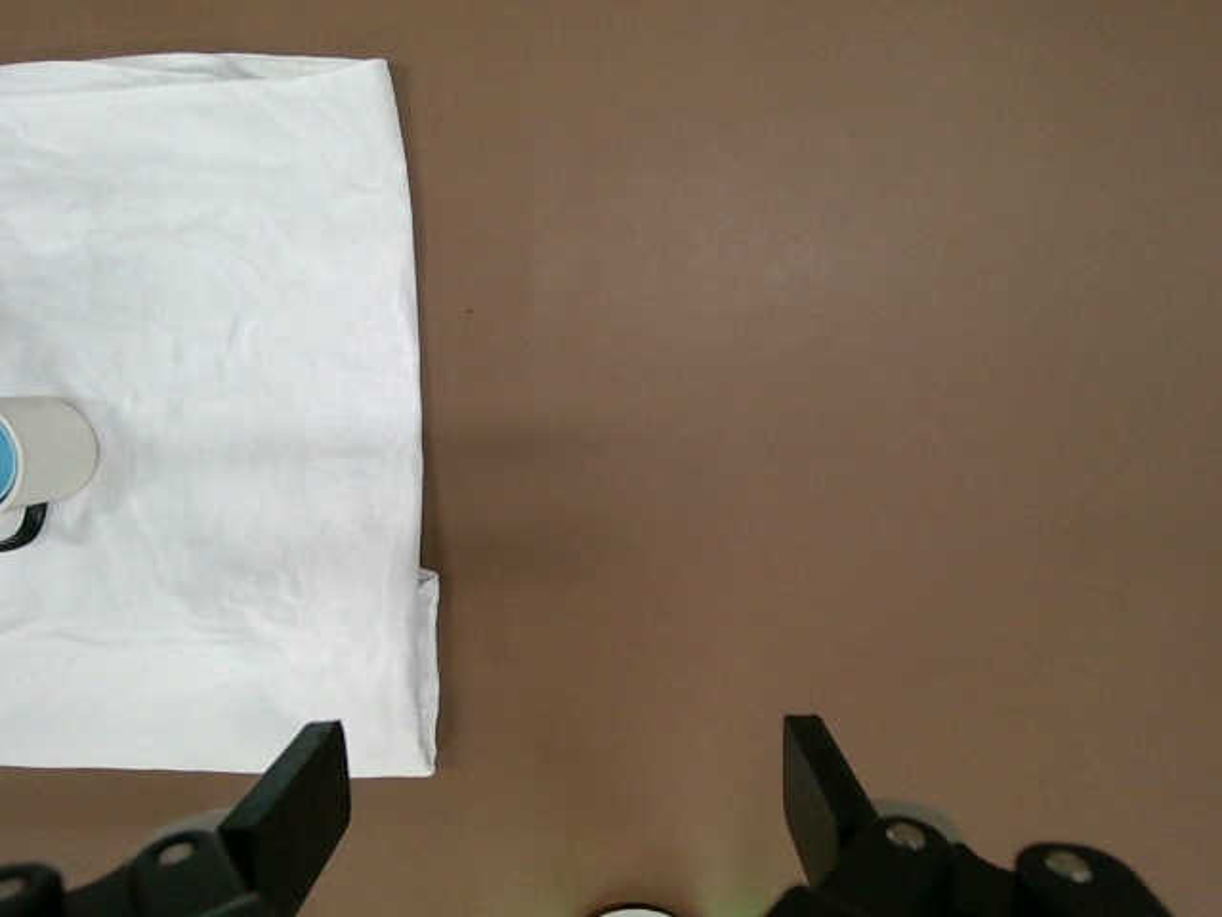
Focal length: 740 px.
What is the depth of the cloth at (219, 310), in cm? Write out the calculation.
Physical size ≈ 60.0 cm
Endpoints: (219, 56), (219, 770)
Apparent size = 770 − 56 = 714 px
Depth = focal length × physical size / apparent size = 740 × 60.0 / 714 = 62.2 cm
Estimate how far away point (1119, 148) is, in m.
0.568
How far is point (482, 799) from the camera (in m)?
0.679
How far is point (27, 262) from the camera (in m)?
0.590
